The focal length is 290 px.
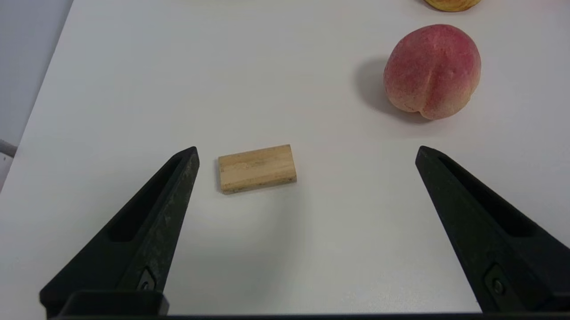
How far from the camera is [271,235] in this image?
228mm

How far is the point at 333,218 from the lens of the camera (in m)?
0.230

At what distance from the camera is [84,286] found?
61 mm

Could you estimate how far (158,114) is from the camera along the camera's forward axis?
27.9 centimetres

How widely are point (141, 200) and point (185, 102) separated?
21.5cm

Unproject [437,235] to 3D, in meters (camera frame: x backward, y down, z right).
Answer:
(-0.221, 0.060, 0.120)

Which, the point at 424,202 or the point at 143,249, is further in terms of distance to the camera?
the point at 424,202

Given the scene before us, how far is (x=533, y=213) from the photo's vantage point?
224 mm

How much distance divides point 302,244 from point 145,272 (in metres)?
0.165

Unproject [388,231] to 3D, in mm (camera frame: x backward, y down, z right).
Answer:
(-224, 58, 83)

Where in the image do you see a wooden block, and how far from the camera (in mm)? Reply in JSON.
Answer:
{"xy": [257, 168], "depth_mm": 233}

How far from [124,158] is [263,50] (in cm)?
17.6

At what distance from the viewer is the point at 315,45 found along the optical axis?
0.305 metres

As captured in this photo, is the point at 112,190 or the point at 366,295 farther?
the point at 112,190

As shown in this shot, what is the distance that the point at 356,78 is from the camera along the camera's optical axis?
28.4 cm

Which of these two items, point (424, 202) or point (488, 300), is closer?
point (488, 300)

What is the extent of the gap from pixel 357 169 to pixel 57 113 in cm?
29.8

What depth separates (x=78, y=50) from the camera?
0.320 metres
